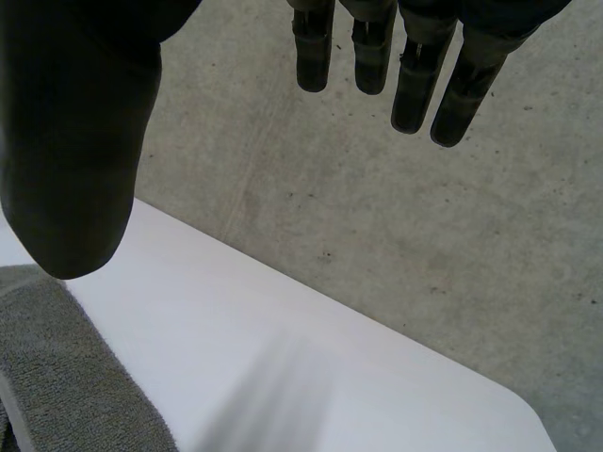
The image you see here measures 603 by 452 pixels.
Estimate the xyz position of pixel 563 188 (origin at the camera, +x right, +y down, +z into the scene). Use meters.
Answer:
(0.425, -0.055, 0.589)

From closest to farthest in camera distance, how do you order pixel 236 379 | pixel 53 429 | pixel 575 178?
1. pixel 53 429
2. pixel 236 379
3. pixel 575 178

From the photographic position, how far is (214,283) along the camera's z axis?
1.994 feet

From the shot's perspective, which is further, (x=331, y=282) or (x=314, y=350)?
(x=331, y=282)

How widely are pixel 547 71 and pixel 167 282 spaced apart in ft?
2.172

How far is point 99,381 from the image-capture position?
35.6 centimetres

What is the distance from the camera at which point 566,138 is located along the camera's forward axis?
573mm

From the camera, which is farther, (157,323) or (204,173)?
(204,173)

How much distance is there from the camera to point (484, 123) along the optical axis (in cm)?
60.0

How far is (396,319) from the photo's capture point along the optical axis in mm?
706

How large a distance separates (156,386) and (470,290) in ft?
1.752

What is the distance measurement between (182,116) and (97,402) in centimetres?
55.2

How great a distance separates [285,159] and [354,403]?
42.8cm

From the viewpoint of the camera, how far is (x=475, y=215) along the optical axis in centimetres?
63.2

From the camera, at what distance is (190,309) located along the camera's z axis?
0.523 meters

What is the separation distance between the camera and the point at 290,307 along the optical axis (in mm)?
641

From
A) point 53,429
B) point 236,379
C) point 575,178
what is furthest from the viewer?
point 575,178

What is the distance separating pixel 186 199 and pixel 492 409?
672 millimetres

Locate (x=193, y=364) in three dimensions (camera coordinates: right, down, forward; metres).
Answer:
(-0.122, 0.165, 0.430)

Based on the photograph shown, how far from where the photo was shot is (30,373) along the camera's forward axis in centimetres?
33.7

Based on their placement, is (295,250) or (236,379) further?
(295,250)

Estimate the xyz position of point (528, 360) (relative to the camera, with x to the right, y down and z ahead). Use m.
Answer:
(0.411, 0.246, 0.657)

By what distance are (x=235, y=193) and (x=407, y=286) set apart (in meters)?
0.377
